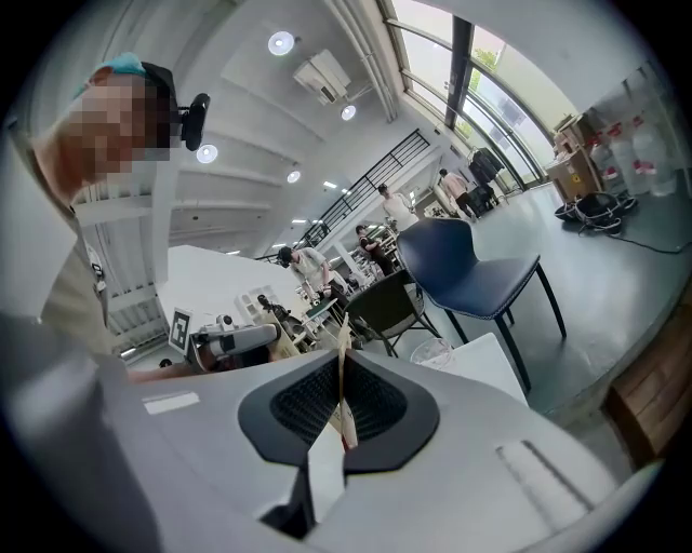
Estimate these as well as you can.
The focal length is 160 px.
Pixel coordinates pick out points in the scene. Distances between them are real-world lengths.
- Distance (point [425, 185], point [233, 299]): 696 cm
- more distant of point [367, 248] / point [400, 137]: point [400, 137]
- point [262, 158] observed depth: 449 cm
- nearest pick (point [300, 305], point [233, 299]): point [233, 299]
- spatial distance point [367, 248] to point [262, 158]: 476 cm
